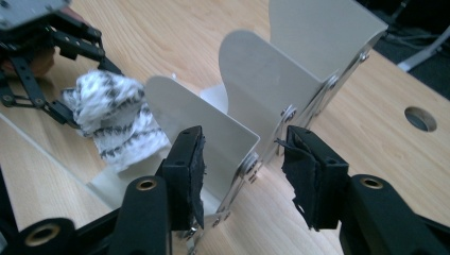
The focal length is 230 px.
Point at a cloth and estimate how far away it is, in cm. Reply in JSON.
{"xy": [105, 101], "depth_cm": 23.5}
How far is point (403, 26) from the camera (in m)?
1.786
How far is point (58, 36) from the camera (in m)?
0.247
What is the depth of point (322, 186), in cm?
7.3
